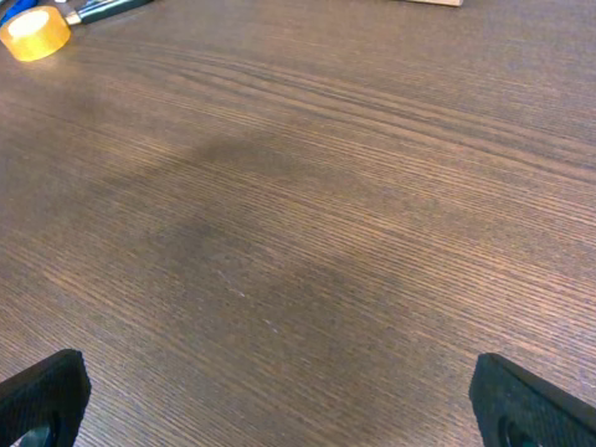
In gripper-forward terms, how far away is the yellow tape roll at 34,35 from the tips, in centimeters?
about 31.4 cm
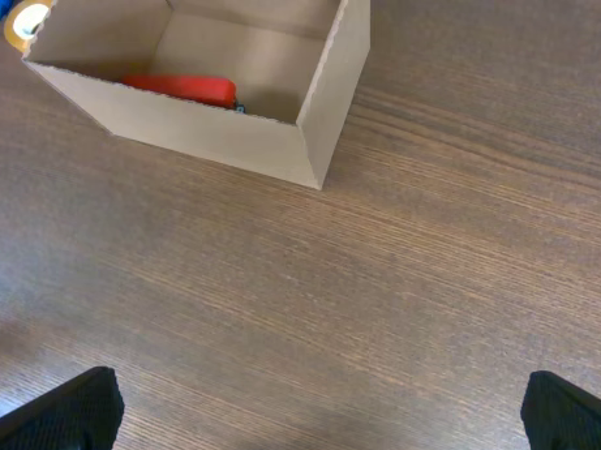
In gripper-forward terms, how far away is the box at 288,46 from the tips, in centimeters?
about 33.0 cm
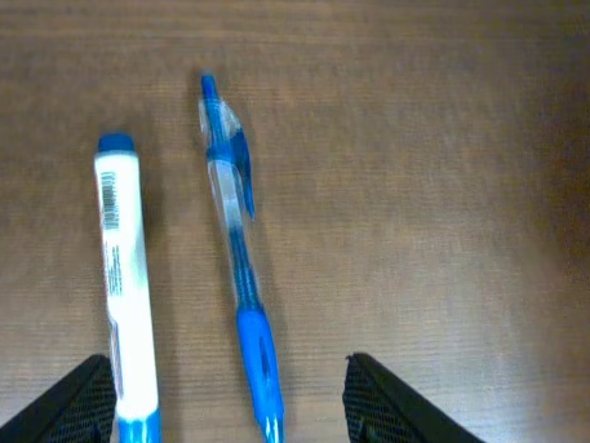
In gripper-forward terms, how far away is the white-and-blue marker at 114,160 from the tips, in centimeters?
about 7.3 cm
